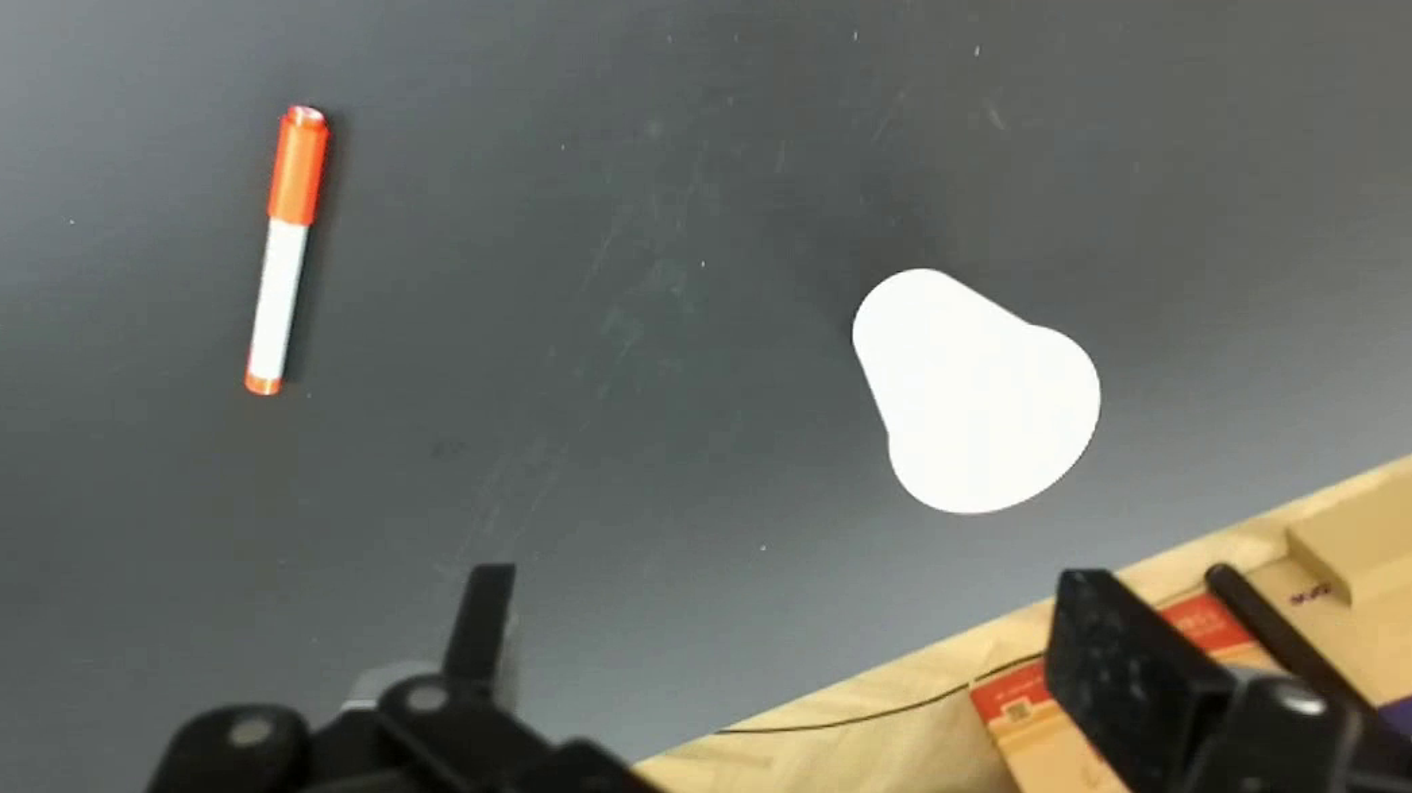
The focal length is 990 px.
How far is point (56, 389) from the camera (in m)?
0.503
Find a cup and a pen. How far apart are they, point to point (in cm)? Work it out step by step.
Cup: at (979, 398), depth ≈ 40.6 cm
Pen: at (285, 256), depth ≈ 45.9 cm
Offset in the image plane ≈ 31.0 cm
Depth offset = 45.9 − 40.6 = 5.3 cm
Straight-line distance = √(offset in the image plane² + depth offset²) = √(31.0² + 5.3²) = 31.4 cm
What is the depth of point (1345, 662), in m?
1.382
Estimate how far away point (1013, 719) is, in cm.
159.4
